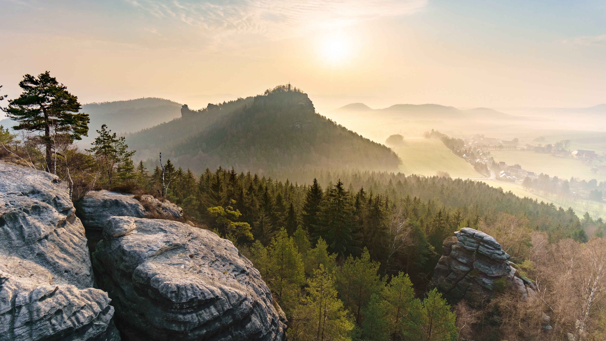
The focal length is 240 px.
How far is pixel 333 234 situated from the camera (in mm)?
41688

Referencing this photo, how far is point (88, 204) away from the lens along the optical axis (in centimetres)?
2244

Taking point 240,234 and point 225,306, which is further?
point 240,234

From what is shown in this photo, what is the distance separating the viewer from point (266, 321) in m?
18.6

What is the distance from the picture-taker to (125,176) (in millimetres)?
37500

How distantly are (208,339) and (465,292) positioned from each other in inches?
1676

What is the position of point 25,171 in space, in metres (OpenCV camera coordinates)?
(-22.44, 0.10, 19.80)

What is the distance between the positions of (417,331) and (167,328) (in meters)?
23.5

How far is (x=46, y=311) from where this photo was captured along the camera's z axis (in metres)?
12.3

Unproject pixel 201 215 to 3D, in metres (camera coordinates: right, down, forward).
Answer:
(-18.88, 8.31, 45.38)

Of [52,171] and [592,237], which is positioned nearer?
[52,171]

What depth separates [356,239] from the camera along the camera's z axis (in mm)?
44062

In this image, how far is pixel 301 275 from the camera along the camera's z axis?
27531 mm

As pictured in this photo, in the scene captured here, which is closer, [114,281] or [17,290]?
[17,290]

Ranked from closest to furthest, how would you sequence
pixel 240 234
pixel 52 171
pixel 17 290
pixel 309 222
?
pixel 17 290 → pixel 52 171 → pixel 240 234 → pixel 309 222

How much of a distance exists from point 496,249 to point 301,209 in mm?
33724

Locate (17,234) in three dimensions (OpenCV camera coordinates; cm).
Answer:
(-1790, 401, 1534)

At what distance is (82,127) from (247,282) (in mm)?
25413

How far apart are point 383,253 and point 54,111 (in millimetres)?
50112

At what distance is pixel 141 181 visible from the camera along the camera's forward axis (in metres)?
49.8

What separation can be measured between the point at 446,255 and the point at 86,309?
168ft

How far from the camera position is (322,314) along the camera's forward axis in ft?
76.5

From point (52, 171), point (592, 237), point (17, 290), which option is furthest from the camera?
point (592, 237)
